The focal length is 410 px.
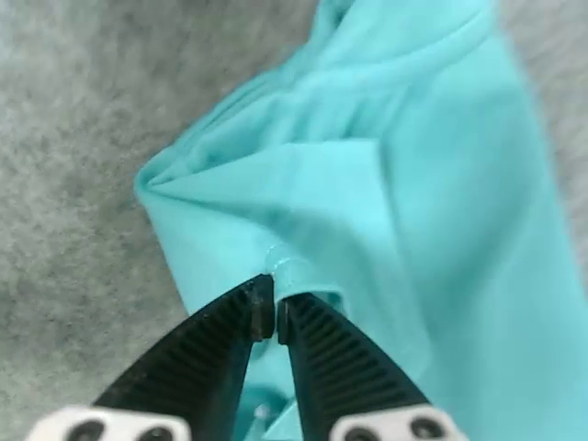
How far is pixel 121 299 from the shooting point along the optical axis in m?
0.17

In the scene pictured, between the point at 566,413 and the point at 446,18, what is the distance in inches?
7.39

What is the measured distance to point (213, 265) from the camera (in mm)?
152

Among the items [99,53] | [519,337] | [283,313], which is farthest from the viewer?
[519,337]

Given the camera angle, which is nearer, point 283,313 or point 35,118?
point 283,313

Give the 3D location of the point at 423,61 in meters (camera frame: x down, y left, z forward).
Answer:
(-0.056, -0.042, 0.145)

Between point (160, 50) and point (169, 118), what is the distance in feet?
0.08

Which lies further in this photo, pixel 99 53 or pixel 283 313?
pixel 99 53

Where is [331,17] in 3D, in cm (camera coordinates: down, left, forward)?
(-7.0, -1.0, 14.4)

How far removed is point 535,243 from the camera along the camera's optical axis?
0.17 m

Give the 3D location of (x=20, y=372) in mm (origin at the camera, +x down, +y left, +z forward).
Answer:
(66, 124, 181)

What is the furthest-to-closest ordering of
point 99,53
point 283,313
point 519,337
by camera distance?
point 519,337 > point 99,53 > point 283,313

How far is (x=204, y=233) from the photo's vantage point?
14.9 centimetres

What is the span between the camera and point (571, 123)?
16.7 centimetres

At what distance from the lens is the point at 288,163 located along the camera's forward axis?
15.0cm

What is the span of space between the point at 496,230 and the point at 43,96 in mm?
179

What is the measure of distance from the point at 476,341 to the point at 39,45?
20.6cm

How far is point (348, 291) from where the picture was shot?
16.5cm

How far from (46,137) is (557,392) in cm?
24.4

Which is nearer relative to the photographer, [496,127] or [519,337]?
[496,127]

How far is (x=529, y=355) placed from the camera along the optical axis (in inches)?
7.27

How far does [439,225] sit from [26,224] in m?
0.16

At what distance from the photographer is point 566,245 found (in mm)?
176
